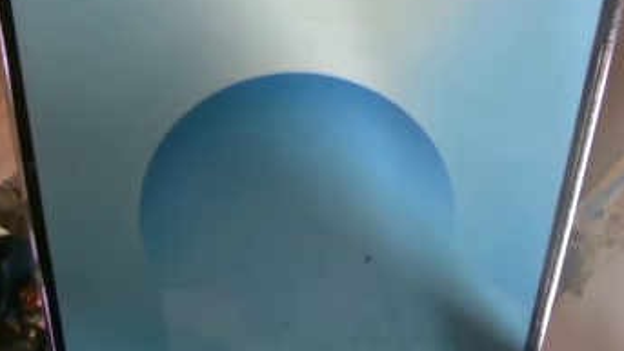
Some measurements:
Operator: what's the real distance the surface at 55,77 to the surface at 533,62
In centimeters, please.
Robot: 5.9 centimeters or so.
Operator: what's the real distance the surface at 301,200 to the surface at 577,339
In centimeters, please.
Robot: 315.8 centimeters or so.
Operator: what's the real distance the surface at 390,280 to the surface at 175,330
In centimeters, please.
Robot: 3.2 centimeters or so.
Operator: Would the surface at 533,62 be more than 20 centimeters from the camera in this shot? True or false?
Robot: false
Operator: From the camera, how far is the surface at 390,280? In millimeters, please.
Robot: Close to 83 millimeters.
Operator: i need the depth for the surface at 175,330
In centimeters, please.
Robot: Estimated at 8.5 centimeters.
